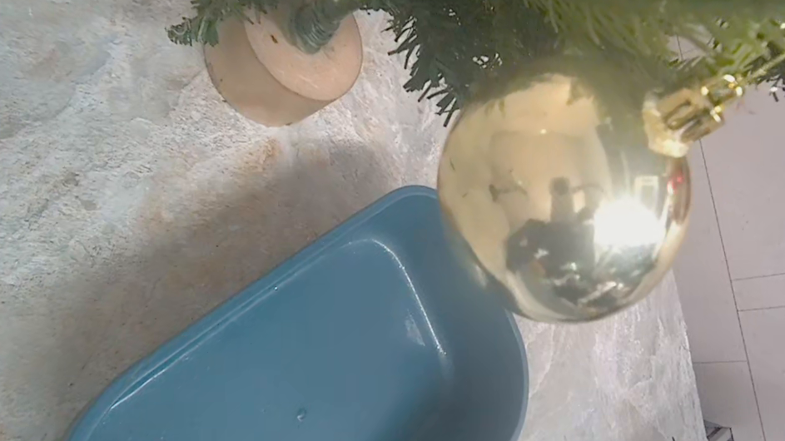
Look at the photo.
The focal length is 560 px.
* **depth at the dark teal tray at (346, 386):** 33.3 cm.
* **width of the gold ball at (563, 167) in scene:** 4.8 cm.
